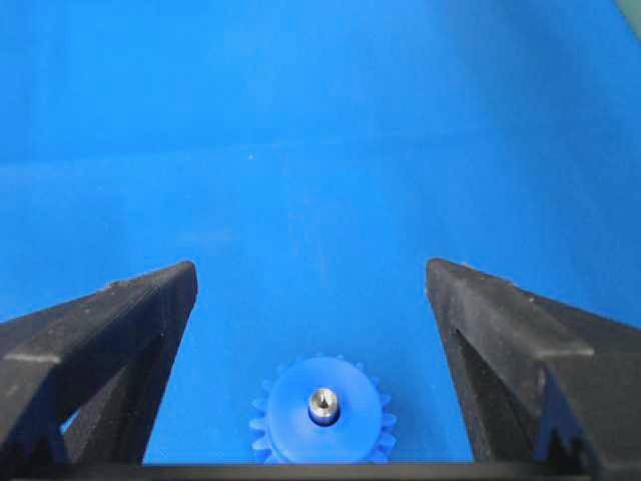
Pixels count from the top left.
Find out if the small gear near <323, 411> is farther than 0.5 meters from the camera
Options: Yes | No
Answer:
No
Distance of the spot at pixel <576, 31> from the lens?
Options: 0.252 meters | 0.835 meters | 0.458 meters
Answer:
0.458 meters
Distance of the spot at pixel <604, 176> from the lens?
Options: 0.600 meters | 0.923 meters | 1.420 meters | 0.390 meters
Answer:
0.390 meters
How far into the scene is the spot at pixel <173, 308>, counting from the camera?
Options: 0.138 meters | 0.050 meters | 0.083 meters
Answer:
0.138 meters
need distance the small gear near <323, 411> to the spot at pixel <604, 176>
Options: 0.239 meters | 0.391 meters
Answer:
0.239 meters
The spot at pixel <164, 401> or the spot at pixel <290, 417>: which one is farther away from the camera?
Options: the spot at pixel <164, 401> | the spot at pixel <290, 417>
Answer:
the spot at pixel <164, 401>
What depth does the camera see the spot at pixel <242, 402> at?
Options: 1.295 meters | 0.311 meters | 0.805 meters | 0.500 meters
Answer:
0.311 meters
